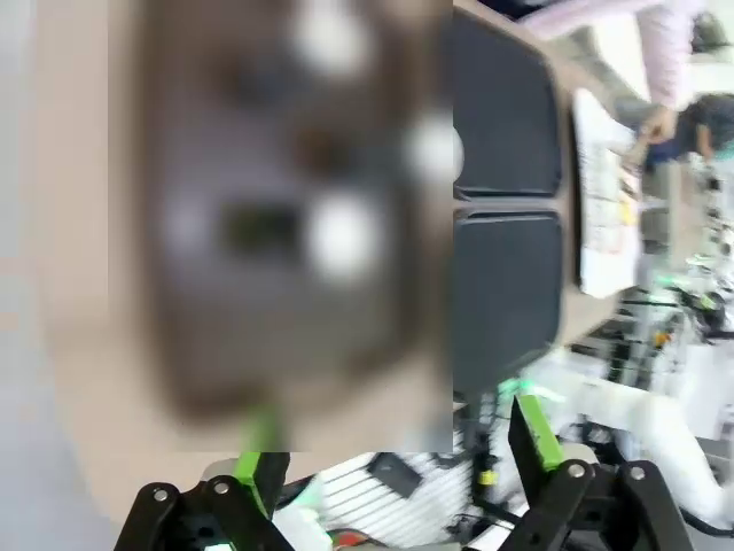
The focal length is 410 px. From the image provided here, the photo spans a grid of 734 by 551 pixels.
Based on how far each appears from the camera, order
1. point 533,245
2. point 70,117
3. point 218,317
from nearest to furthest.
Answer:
point 70,117
point 218,317
point 533,245

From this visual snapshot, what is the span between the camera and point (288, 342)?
0.38 meters

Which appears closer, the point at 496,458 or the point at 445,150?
the point at 445,150

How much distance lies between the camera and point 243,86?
1.016ft

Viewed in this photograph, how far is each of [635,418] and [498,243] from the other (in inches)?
31.16

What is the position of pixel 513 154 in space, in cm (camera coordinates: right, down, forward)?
(20.8, -21.4, 57.7)

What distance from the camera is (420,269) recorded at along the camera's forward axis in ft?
1.57

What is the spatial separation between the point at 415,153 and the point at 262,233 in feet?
0.68

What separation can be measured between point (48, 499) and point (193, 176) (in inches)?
12.32

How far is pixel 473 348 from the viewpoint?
57.7 centimetres

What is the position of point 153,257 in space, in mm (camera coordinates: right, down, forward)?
(-172, -30, 289)

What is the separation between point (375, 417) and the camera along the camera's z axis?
0.48 metres

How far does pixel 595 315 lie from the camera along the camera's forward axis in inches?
35.64

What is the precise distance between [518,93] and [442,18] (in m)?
0.19

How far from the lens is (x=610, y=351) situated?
2560 mm

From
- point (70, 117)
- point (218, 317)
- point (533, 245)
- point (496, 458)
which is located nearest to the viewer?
point (70, 117)

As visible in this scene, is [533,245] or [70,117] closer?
[70,117]

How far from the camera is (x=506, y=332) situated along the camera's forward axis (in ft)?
2.08

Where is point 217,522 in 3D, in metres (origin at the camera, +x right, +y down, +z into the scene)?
(-0.039, 0.055, 0.086)

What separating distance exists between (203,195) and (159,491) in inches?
10.70

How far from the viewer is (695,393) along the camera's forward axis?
2.73m
